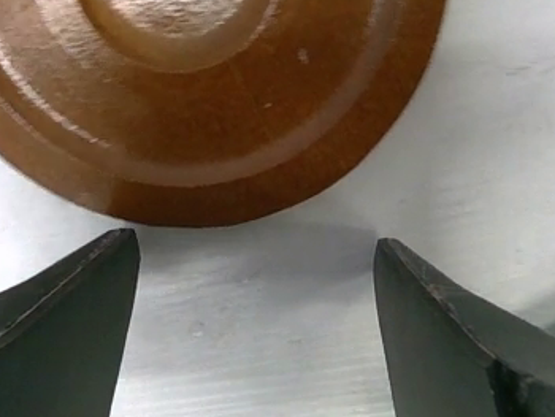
Query: What depth does the camera see the spot at pixel (210, 317) at?
Result: Approximately 16.0 centimeters
Query: I'm trying to tell which is farther from the camera, the spot at pixel (283, 219) or the spot at pixel (100, 5).
Result: The spot at pixel (283, 219)
Query: In this photo, does the spot at pixel (81, 168) lie less than 5.9 centimeters from the point the shot was taken from? Answer yes or no.
Result: No
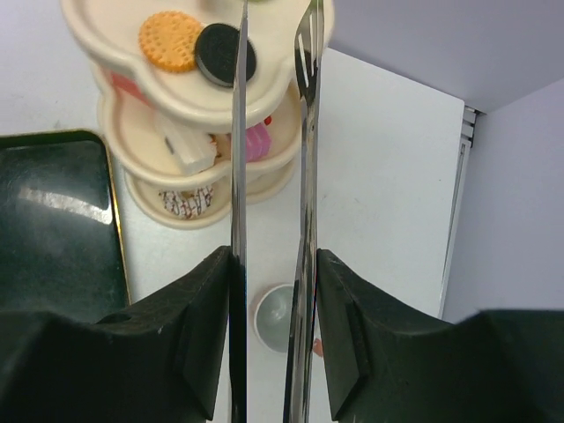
Query: What depth does the camera see the spot at pixel (181, 147) at?
Result: Approximately 32.6 centimeters
Query: I'm trying to tell which is farther from the camera, the spot at pixel (215, 32) or the spot at pixel (177, 341).
Result: The spot at pixel (215, 32)
Query: In this photo, does the spot at pixel (204, 29) lie less than 19 centimeters from the point the shot was taken from? Answer yes or no.
Result: No
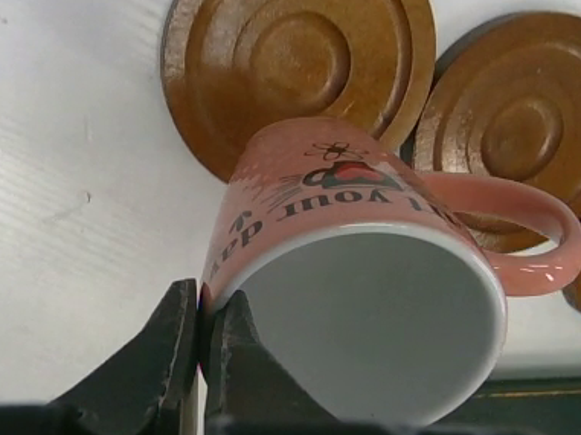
Query: What depth does the camera see the spot at pixel (490, 109) at?
Result: Approximately 26.8 centimeters
Query: I'm trying to tell which is farther from the camera, the spot at pixel (177, 356) or the spot at pixel (342, 89).
Result: The spot at pixel (342, 89)
Query: In this photo, does the spot at pixel (558, 23) lie less than 11 centimeters from the point the shot was taken from? Answer yes or no.
Result: No
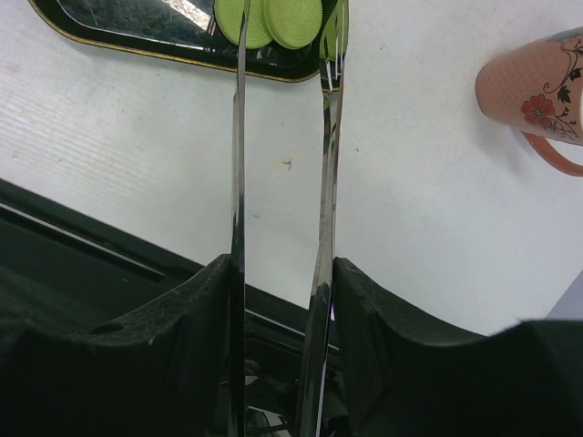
Query: What depth does the camera see the spot at pixel (523, 262) at?
Result: Approximately 41.2 centimeters
Query: I'm trying to tell which is farther from the camera, the spot at pixel (41, 293) or the spot at pixel (453, 348).
Result: The spot at pixel (41, 293)
Query: In this photo, does the spot at pixel (276, 88) lie less than 52 centimeters from the point the shot was taken from? Answer yes or no.
Result: Yes
